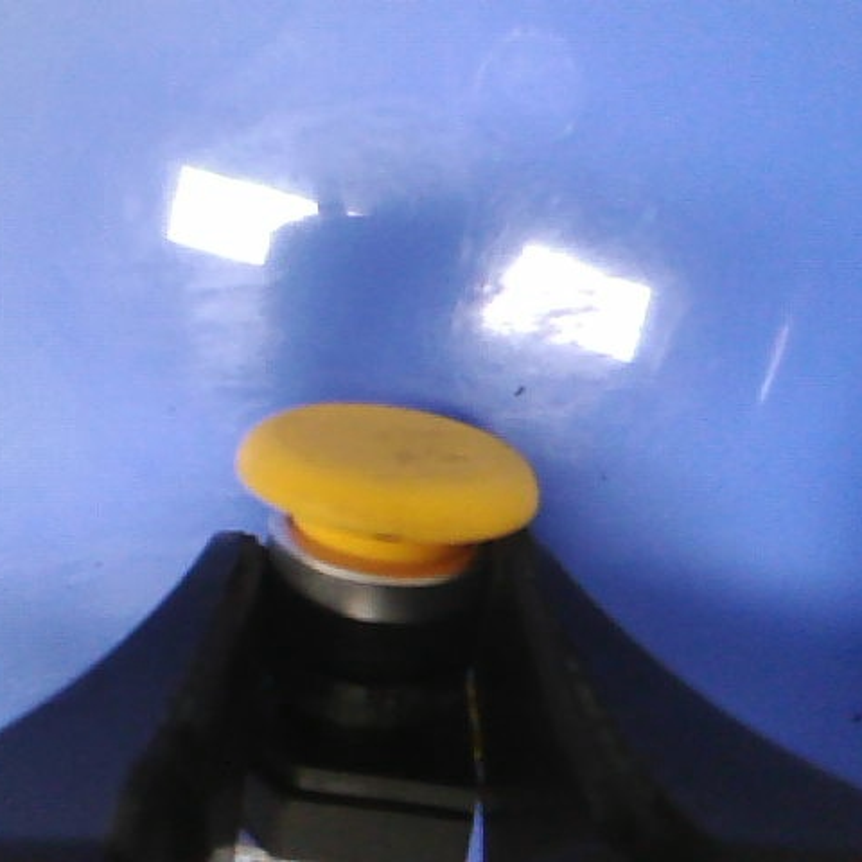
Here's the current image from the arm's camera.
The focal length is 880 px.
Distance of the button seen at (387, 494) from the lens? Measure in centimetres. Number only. 10.8
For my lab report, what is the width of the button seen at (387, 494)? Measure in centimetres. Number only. 4.0
